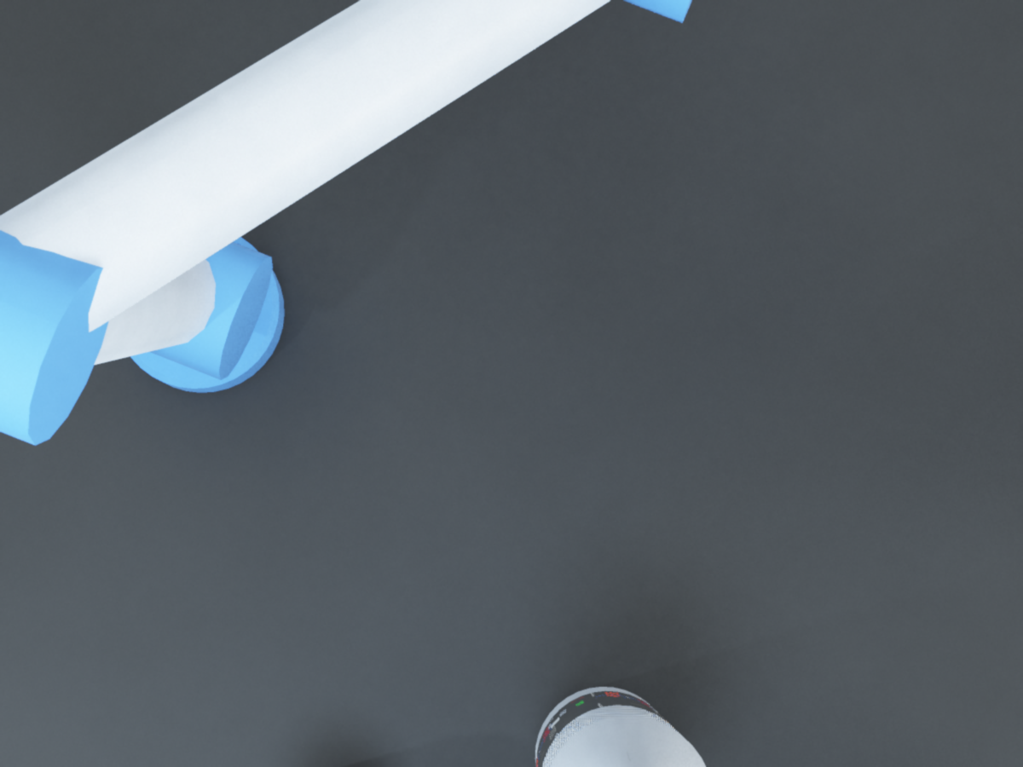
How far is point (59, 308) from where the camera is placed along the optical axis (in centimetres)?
72.8

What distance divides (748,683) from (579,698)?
0.122m

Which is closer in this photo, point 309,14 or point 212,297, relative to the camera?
point 212,297

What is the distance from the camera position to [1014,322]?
120.1cm

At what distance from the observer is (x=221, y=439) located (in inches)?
46.88

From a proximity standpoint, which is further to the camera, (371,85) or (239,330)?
(239,330)

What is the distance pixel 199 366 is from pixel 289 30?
0.852 ft

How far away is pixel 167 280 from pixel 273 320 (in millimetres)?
378

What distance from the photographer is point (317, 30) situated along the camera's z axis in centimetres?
82.1

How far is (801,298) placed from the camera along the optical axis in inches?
47.30

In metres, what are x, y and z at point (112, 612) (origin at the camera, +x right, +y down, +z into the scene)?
(-0.256, 0.147, 1.180)

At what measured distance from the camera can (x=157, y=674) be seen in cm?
117.6

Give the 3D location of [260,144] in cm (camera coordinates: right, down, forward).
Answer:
(-10.7, -10.2, 78.6)

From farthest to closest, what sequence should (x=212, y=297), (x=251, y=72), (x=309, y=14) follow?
1. (x=309, y=14)
2. (x=212, y=297)
3. (x=251, y=72)

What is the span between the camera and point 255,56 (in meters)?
1.216

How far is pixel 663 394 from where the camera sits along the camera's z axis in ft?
3.921

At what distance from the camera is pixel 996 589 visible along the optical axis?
1.184 m

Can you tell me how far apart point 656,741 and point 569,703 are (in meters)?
0.200

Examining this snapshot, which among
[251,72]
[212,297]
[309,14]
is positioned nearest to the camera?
[251,72]

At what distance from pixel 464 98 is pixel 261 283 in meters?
0.204

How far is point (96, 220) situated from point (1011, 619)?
68.6 centimetres

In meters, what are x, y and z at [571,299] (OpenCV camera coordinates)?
(0.039, -0.055, 1.201)

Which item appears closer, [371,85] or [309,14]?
[371,85]
